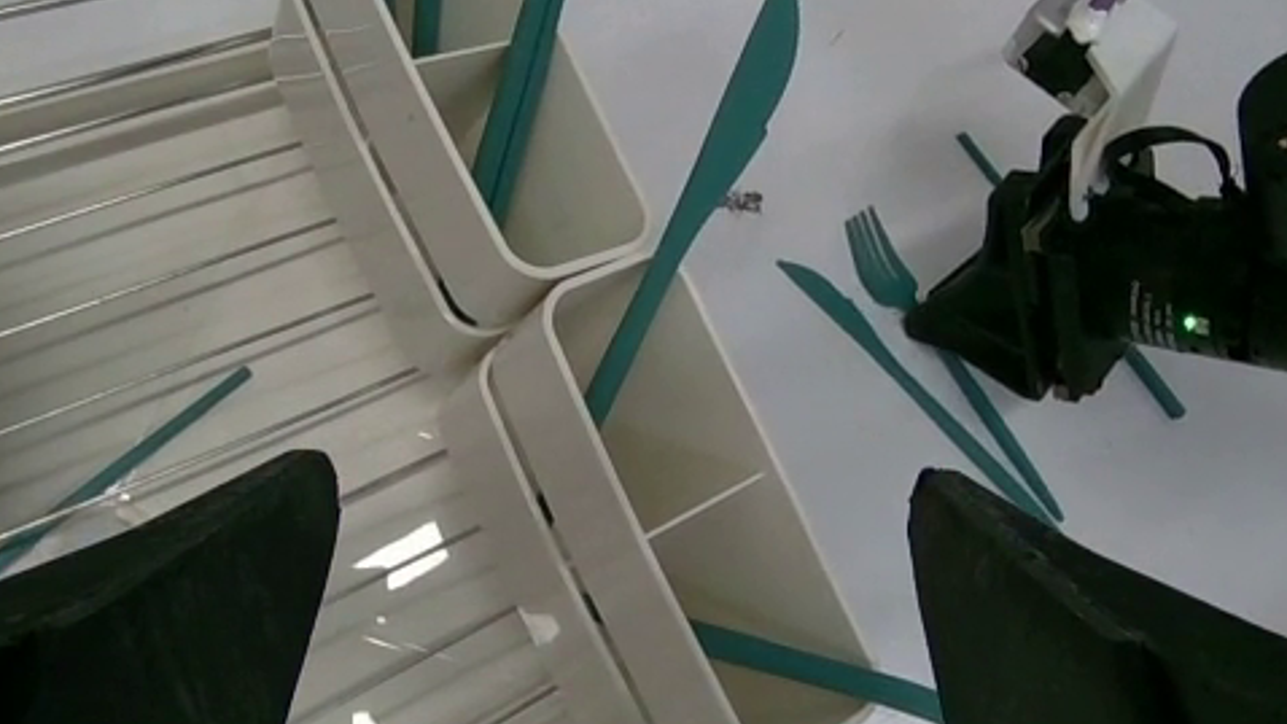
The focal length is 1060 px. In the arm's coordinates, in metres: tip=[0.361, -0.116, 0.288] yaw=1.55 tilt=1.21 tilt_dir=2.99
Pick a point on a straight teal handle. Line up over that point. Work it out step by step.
Straight teal handle: at (518, 92)
Spot straight below the gripper: (399, 611)
Offset right in the picture ≈ 0.003 m
Offset up in the picture ≈ 0.124 m
Picture right, in the arm's axes = (cos(yaw), sin(yaw)) = (cos(1.55), sin(1.55)) = (0.021, 1.000)
Picture up, in the arm's axes = (-sin(yaw), cos(yaw)) = (-1.000, 0.021)
Move = offset right * picture right + offset up * picture up = 0.003 * (0.021, 1.000) + 0.124 * (-1.000, 0.021) = (-0.124, 0.006) m
New position = tip + move = (0.361, -0.116) + (-0.124, 0.006) = (0.237, -0.110) m
Distance to move = sqrt((-0.124)^2 + 0.006^2) = 0.124 m
Lined up to begin with (within 0.02 m)? 0.124 >= 0.02, so no
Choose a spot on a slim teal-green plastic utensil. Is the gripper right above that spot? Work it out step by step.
Slim teal-green plastic utensil: at (757, 84)
Spot straight below the gripper: (399, 611)
Offset right in the picture ≈ 0.047 m
Offset up in the picture ≈ 0.105 m
Picture right, in the arm's axes = (cos(yaw), sin(yaw)) = (cos(1.55), sin(1.55)) = (0.021, 1.000)
Picture up, in the arm's axes = (-sin(yaw), cos(yaw)) = (-1.000, 0.021)
Move = offset right * picture right + offset up * picture up = 0.047 * (0.021, 1.000) + 0.105 * (-1.000, 0.021) = (-0.104, 0.049) m
New position = tip + move = (0.361, -0.116) + (-0.104, 0.049) = (0.257, -0.067) m
Distance to move = sqrt((-0.104)^2 + 0.049^2) = 0.115 m
Lined up (within 0.02 m)? 0.115 >= 0.02, so no
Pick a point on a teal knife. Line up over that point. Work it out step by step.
Teal knife: at (817, 289)
Spot straight below the gripper: (399, 611)
Offset right in the picture ≈ 0.181 m
Offset up in the picture ≈ 0.155 m
Picture right, in the arm's axes = (cos(yaw), sin(yaw)) = (cos(1.55), sin(1.55)) = (0.021, 1.000)
Picture up, in the arm's axes = (-sin(yaw), cos(yaw)) = (-1.000, 0.021)
Move = offset right * picture right + offset up * picture up = 0.181 * (0.021, 1.000) + 0.155 * (-1.000, 0.021) = (-0.151, 0.184) m
New position = tip + move = (0.361, -0.116) + (-0.151, 0.184) = (0.210, 0.068) m
Distance to move = sqrt((-0.151)^2 + 0.184^2) = 0.238 m
Lined up to begin with (within 0.02 m)? 0.238 >= 0.02, so no
